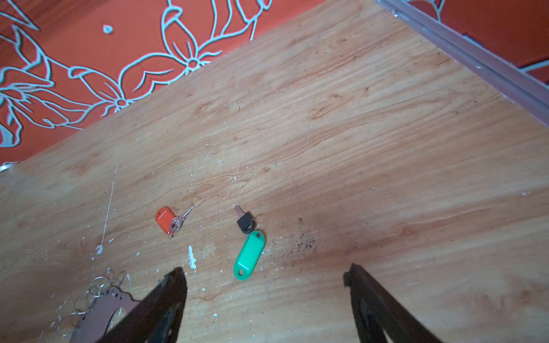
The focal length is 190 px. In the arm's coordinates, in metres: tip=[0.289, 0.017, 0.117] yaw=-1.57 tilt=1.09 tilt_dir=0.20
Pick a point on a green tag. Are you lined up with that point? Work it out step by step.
Green tag: pixel (250, 253)
Spot straight below the gripper: (310, 291)
Gap right in the picture ≈ -0.060 m
Gap up in the picture ≈ 0.033 m
Picture right, in the arm's axes = (cos(yaw), sin(yaw)) = (cos(-1.57), sin(-1.57)) = (0.001, -1.000)
Picture up, in the arm's axes = (-sin(yaw), cos(yaw)) = (1.000, 0.001)
Move = gap right × picture right + gap up × picture up = -0.060 × (0.001, -1.000) + 0.033 × (1.000, 0.001) = (0.033, 0.060) m
New position = tip + move = (0.289, 0.017) + (0.033, 0.060) = (0.322, 0.077) m
Length of the move = √(0.033² + 0.060²) = 0.068 m
Lined up (within 0.02 m)? 0.068 ≥ 0.02, so no
